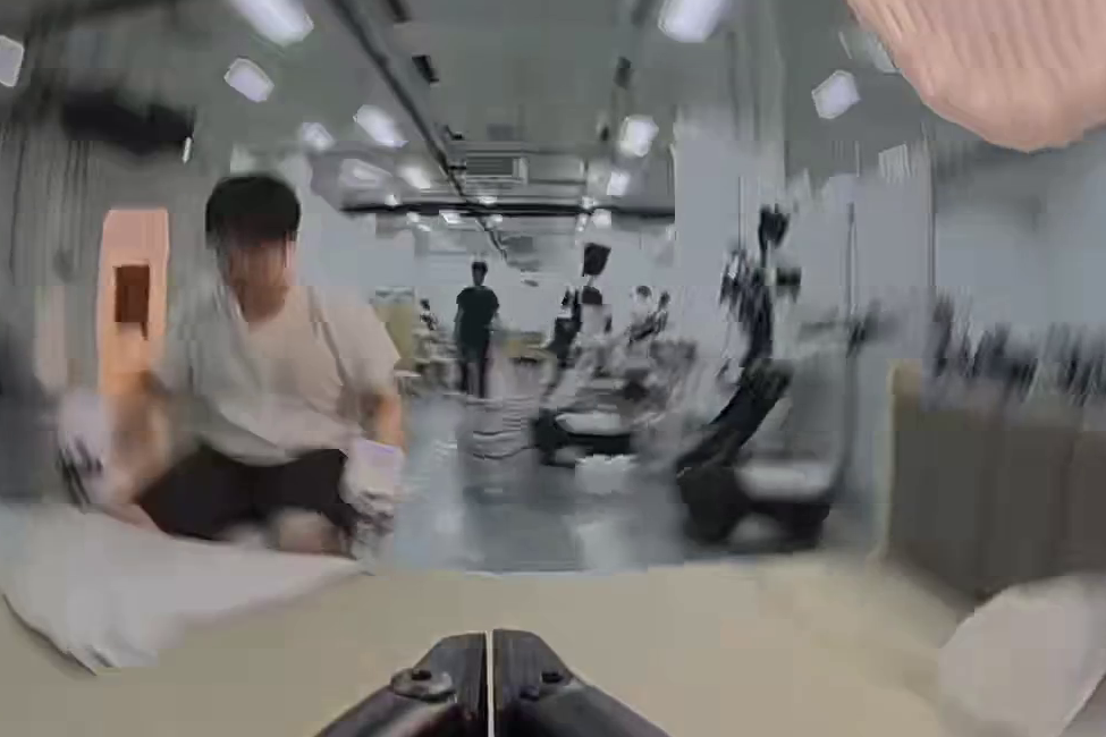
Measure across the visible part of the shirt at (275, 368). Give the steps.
True size ≈ 35.7 cm
Edges: (274, 314), (278, 462)
Size in the image = sqrt((278 - 274)^2 + (462 - 314)^2) = 148 px
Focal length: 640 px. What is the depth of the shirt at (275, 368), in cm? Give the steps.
Depth = focal length * true size / size in the image = 640 * 35.7 / 148 = 154.4 cm
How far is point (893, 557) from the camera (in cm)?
96.8
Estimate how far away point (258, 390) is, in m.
1.487
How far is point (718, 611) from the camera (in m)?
0.893
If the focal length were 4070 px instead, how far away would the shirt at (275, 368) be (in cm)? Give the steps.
Depth = focal length * true size / size in the image = 4070 * 35.7 / 148 = 981.8 cm
